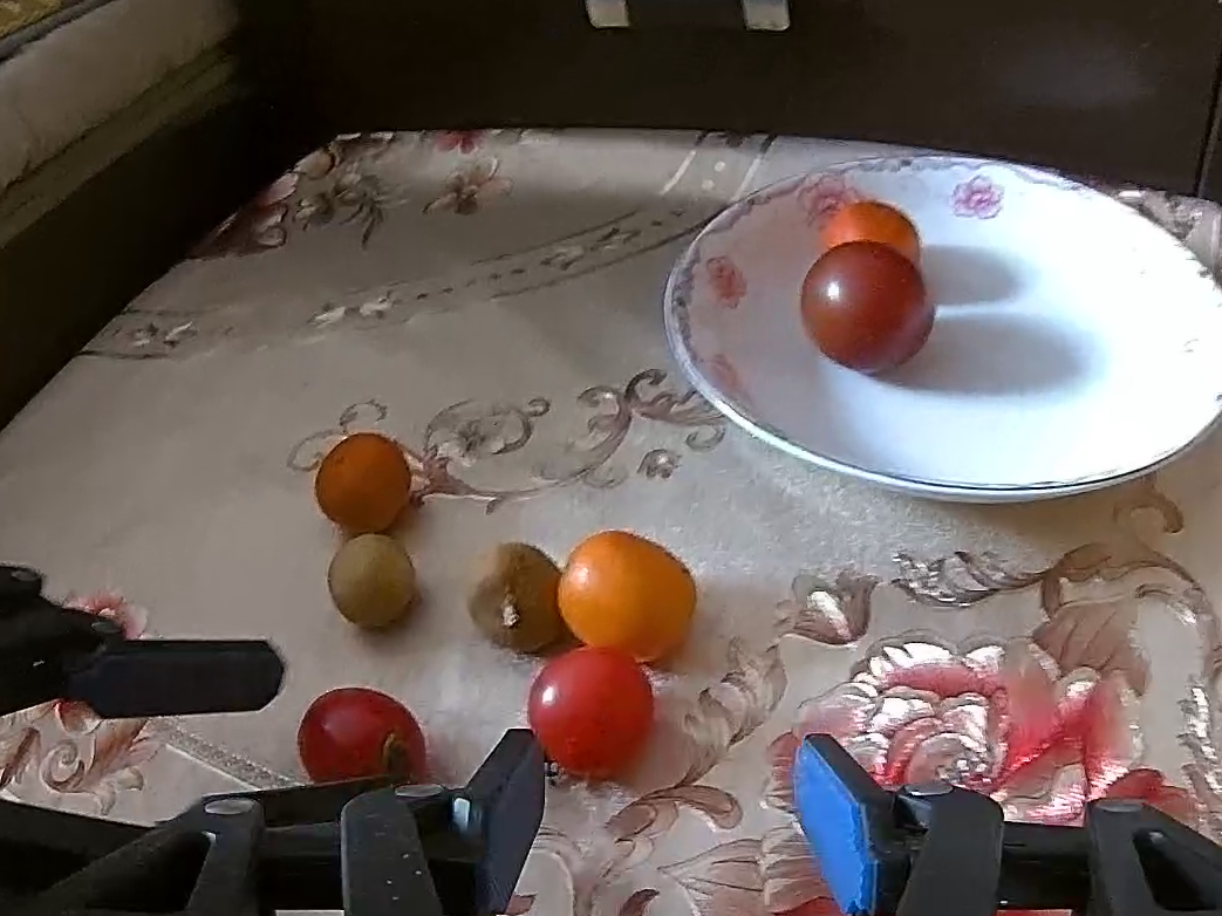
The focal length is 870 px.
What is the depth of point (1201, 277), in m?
0.24
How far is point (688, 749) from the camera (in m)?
0.20
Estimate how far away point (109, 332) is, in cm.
35.9
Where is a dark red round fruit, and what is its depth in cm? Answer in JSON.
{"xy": [868, 315], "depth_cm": 24.8}
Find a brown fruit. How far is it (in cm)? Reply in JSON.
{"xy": [517, 590], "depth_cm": 21.8}
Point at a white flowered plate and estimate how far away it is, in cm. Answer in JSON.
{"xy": [1083, 347], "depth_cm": 26.7}
